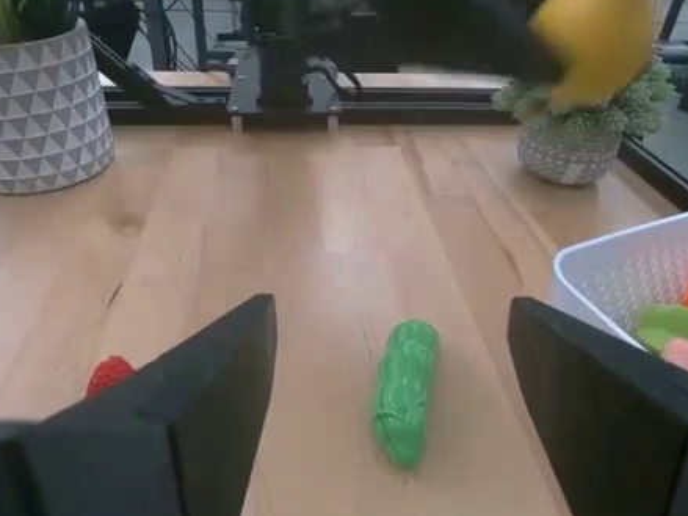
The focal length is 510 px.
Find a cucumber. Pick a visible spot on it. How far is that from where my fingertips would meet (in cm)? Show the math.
Where the fingertips would meet: at (398, 325), depth ≈ 10.9 cm
Cucumber: at (398, 416), depth ≈ 25.1 cm
Ahead = object depth - fingertip depth = 25.1 - 10.9 = 14.2 cm
Right of the fingertips ≈ 1.4 cm
Down from the fingertips ≈ 6.9 cm
Total distance = √(ahead² + right² + down²) = √(14.2² + 1.4² + 6.9²) = 15.8 cm
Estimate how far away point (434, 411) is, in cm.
28.2
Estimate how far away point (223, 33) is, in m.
3.26
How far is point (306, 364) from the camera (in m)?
0.30
